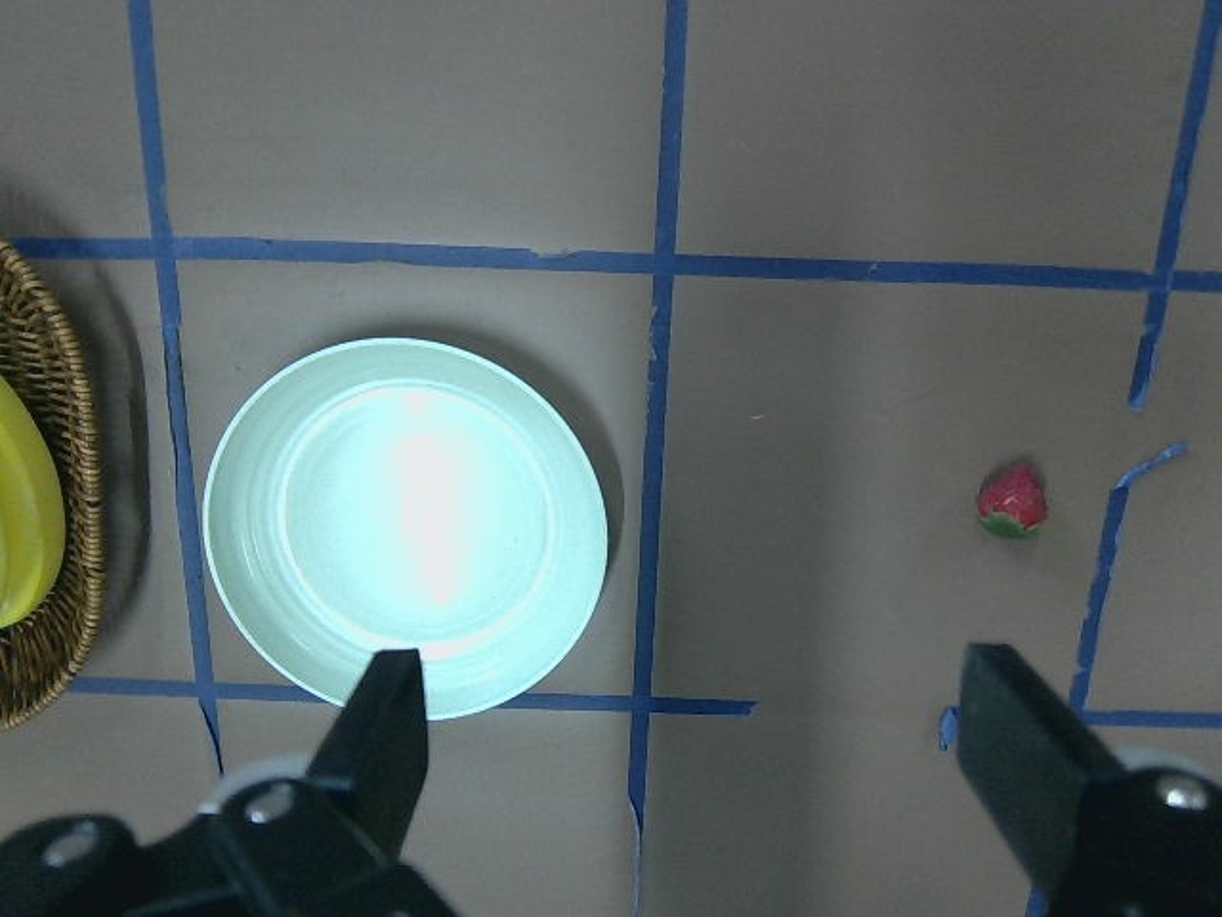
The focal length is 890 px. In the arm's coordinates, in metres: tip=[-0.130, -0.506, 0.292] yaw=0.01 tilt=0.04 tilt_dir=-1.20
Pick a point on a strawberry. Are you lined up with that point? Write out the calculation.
Strawberry: at (1012, 507)
Spot straight below the gripper: (653, 388)
Error right in the picture: about 0.171 m
Error up in the picture: about -0.057 m
Picture right, in the arm's axes = (cos(yaw), sin(yaw)) = (cos(0.01), sin(0.01)) = (1.000, 0.010)
Picture up, in the arm's axes = (-sin(yaw), cos(yaw)) = (-0.010, 1.000)
Move = error right * picture right + error up * picture up = 0.171 * (1.000, 0.010) + (-0.057) * (-0.010, 1.000) = (0.172, -0.055) m
Goal = tip + move = (-0.130, -0.506) + (0.172, -0.055) = (0.042, -0.561) m
Distance to move = sqrt(0.172^2 + (-0.055)^2) = 0.181 m
Lined up (within 0.02 m)? 0.181 >= 0.02, so no
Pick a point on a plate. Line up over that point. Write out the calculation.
Plate: at (401, 497)
Spot straight below the gripper: (653, 388)
Error right in the picture: about -0.128 m
Error up in the picture: about -0.053 m
Picture right, in the arm's axes = (cos(yaw), sin(yaw)) = (cos(0.01), sin(0.01)) = (1.000, 0.010)
Picture up, in the arm's axes = (-sin(yaw), cos(yaw)) = (-0.010, 1.000)
Move = error right * picture right + error up * picture up = -0.128 * (1.000, 0.010) + (-0.053) * (-0.010, 1.000) = (-0.127, -0.054) m
Goal = tip + move = (-0.130, -0.506) + (-0.127, -0.054) = (-0.257, -0.560) m
Distance to move = sqrt((-0.127)^2 + (-0.054)^2) = 0.138 m
Lined up before moving (within 0.02 m)? 0.138 >= 0.02, so no
